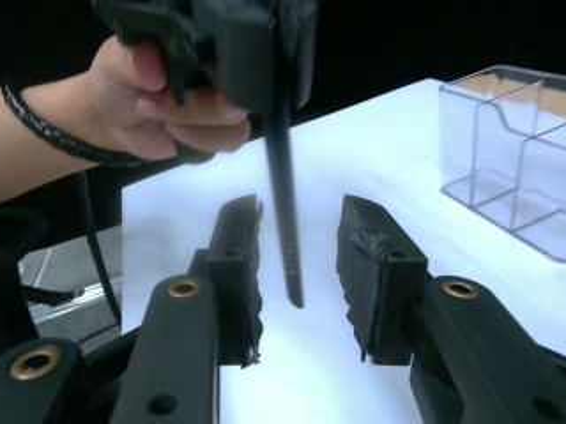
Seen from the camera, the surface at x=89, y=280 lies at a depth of one hundred fifty-two centimetres.
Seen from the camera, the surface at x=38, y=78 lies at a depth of one hundred one centimetres.
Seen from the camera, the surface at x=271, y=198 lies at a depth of forty-three centimetres.
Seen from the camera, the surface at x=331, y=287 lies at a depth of thirty centimetres.
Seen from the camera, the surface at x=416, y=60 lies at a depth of one hundred thirty-two centimetres.
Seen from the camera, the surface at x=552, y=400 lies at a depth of five centimetres.
